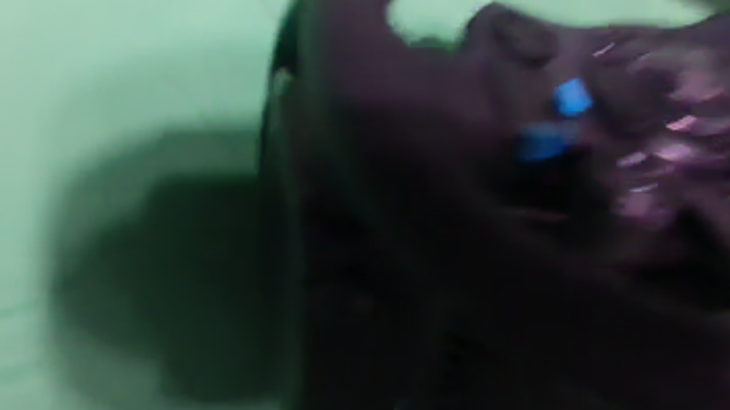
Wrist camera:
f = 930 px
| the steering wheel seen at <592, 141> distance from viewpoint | 32 centimeters |
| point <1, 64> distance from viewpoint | 44 centimeters |
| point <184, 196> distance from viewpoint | 48 centimeters |
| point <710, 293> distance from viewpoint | 31 centimeters |
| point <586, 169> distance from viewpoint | 31 centimeters |
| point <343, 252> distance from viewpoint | 37 centimeters |
